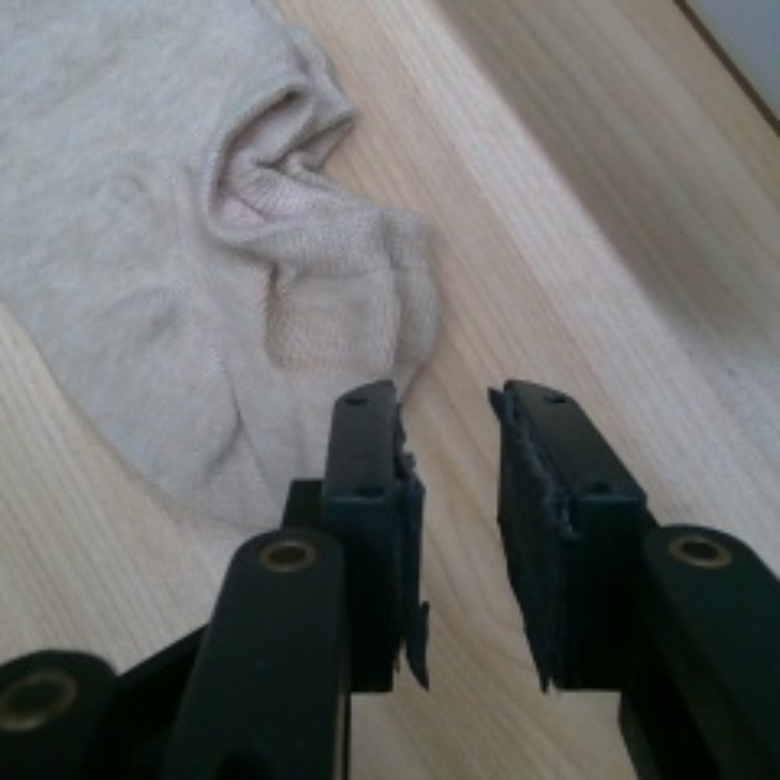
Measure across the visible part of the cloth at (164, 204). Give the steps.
True size ≈ 9.2 cm
Endpoints: (5, 300), (345, 97)
Size in pixels = √((345 − 5)² + (300 − 97)²) = 396 px
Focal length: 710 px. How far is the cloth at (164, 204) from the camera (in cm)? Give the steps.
Depth = focal length × true size / size in pixels = 710 × 9.2 / 396 = 16.5 cm
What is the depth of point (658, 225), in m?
0.155
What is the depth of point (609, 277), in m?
0.154
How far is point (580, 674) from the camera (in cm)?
7.2
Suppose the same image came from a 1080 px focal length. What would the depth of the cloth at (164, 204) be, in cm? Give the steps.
Depth = focal length × true size / size in pixels = 1080 × 9.2 / 396 = 25.1 cm
